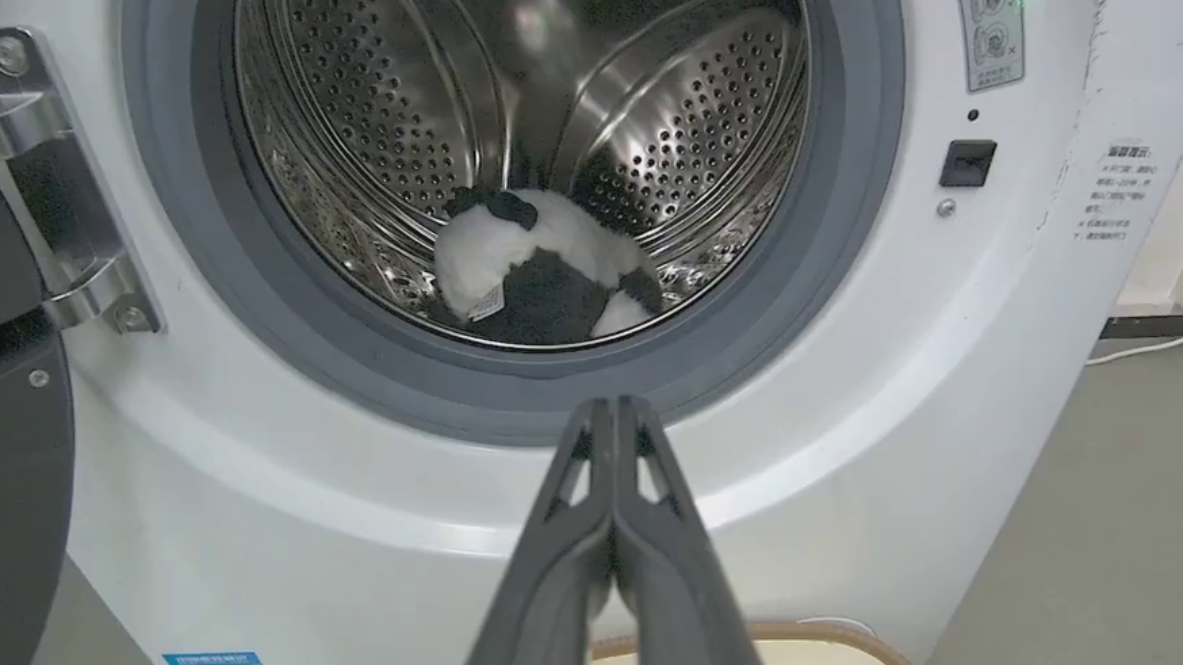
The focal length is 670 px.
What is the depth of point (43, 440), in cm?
29.6
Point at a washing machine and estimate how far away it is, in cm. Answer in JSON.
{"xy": [138, 114], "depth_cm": 28.7}
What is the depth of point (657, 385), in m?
0.392
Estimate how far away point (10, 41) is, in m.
0.263
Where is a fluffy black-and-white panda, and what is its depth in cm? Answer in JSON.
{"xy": [547, 283], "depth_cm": 50.4}
